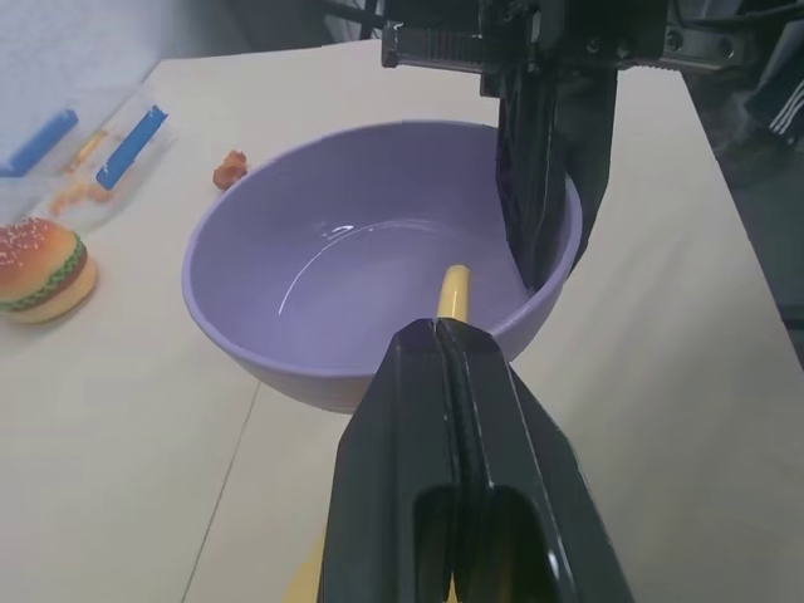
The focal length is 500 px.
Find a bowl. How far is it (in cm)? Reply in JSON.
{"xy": [328, 250], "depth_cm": 21.0}
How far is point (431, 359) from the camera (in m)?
0.073
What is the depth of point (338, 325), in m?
0.185
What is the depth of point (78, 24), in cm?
67.4
